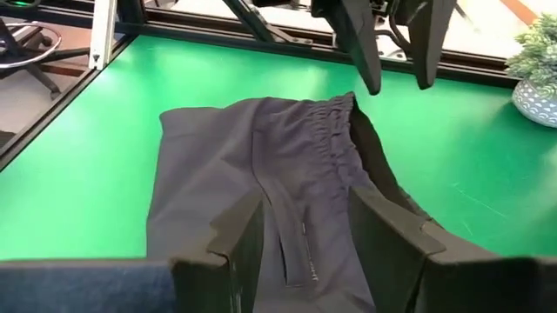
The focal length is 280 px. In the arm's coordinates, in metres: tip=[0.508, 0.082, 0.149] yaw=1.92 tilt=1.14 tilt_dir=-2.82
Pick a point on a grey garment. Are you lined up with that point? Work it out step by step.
Grey garment: at (270, 144)
Going straight down, the gripper lands at: (283, 295)
Gap right in the image ~ -0.012 m
Gap up in the image ~ 0.145 m
Image right, in the arm's axes = (cos(yaw), sin(yaw)) = (cos(1.92), sin(1.92)) = (-0.342, 0.940)
Image up, in the arm's axes = (-sin(yaw), cos(yaw)) = (-0.940, -0.342)
Move = gap right * image right + gap up * image up = -0.012 * (-0.342, 0.940) + 0.145 * (-0.940, -0.342) = (-0.132, -0.061) m
New position = tip + move = (0.508, 0.082) + (-0.132, -0.061) = (0.376, 0.021) m
Length of the move = sqrt((-0.132)**2 + (-0.061)**2) = 0.145 m
Lined up (within 0.02 m)? 0.145 >= 0.02, so no
